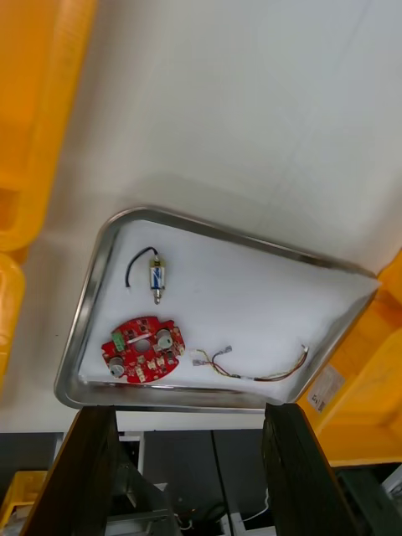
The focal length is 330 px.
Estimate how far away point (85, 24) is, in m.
0.177
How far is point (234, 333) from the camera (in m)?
0.420
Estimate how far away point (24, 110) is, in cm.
24.4
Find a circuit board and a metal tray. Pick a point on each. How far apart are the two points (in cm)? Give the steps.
Circuit board: at (146, 348), depth ≈ 38.2 cm
Metal tray: at (67, 386), depth ≈ 36.3 cm
Gap across the image ≈ 9.3 cm
Depth gap = 38.2 - 36.3 = 1.9 cm
Total distance = √(gap across the image² + depth gap²) = √(9.3² + 1.9²) = 9.5 cm
